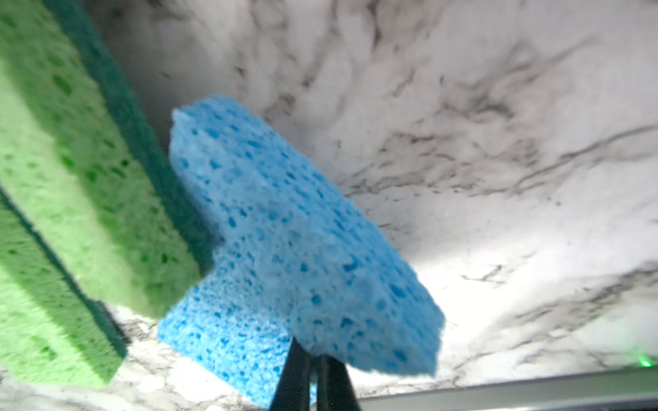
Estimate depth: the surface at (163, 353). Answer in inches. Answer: about 6.0 inches
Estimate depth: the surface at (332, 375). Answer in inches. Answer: about 2.8 inches
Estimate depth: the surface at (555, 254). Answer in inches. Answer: about 3.8 inches
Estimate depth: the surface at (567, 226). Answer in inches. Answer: about 3.6 inches
